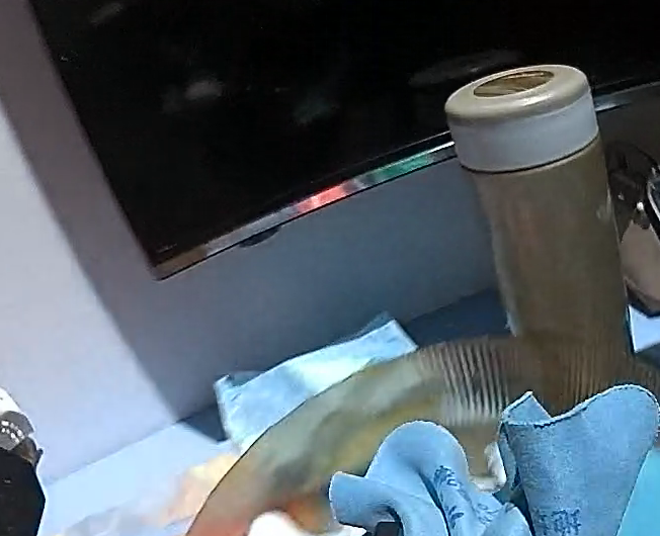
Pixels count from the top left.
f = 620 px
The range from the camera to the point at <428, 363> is thirty-five centimetres.
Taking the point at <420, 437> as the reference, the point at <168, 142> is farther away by nineteen centimetres.
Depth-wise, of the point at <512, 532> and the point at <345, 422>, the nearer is the point at <512, 532>.
